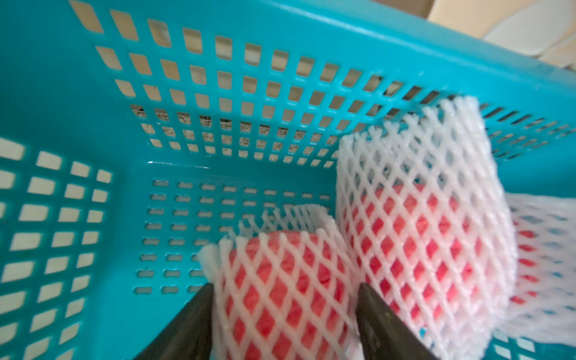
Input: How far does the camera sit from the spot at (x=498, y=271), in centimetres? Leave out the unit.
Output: 8.9
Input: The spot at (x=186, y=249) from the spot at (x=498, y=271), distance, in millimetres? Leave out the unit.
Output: 167
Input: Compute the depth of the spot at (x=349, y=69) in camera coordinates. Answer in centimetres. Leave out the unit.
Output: 8.4
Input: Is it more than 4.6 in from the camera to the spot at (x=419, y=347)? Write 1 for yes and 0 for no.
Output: 0
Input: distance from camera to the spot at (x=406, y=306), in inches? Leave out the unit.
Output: 3.5
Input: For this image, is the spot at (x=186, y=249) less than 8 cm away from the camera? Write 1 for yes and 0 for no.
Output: 0
